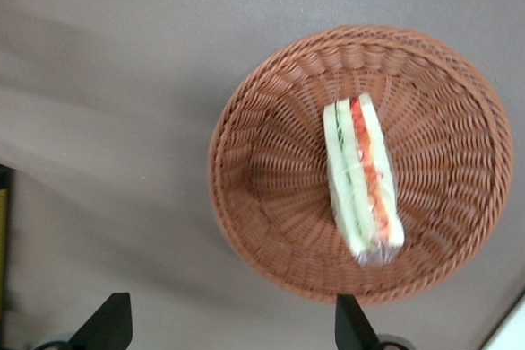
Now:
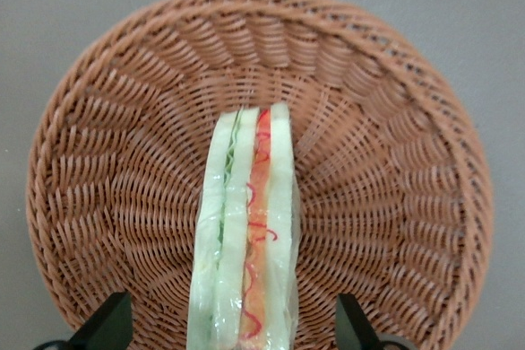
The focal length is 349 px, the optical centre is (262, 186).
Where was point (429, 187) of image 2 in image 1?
[468, 129]
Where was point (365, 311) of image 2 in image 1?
[432, 219]
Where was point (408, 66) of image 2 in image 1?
[447, 59]
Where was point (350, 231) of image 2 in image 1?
[417, 167]
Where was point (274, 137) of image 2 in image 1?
[366, 116]
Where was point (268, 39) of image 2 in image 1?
[351, 55]
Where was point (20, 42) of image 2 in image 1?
[173, 81]
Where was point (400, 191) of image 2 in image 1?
[447, 134]
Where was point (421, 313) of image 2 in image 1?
[472, 211]
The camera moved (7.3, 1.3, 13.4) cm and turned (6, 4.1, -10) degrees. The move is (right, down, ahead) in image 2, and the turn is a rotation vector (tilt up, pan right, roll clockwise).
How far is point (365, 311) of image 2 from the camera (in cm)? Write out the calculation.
Same point in image 1: (432, 219)
Lens distortion: small
With the camera's turn undone = (432, 219) rotated by (-6, -4.1, 10) degrees = (394, 281)
Disparity in y = 281 - 311 = -30 px
Pixels from centre = 281 - 186 = 95 px
Depth = (focal length * move down - pixels from centre * move ahead) / disparity = (349 * 1.3 - 95 * 13.4) / (-30) = (453.7 - 1273) / (-30) = -819.3 / (-30) = 27.3 cm
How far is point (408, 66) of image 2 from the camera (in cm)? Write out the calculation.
Same point in image 1: (447, 59)
Lens distortion: small
With the camera's turn undone = (447, 59) rotated by (-6, -4.1, 10) degrees = (427, 132)
Disparity in y = 132 - 66 = 66 px
Pixels from centre = 132 - 186 = -54 px
Depth = (focal length * move down - pixels from centre * move ahead) / disparity = (349 * 1.3 - (-54) * 13.4) / 66 = (453.7 - (-723.6)) / 66 = 1177.3 / 66 = 17.8 cm
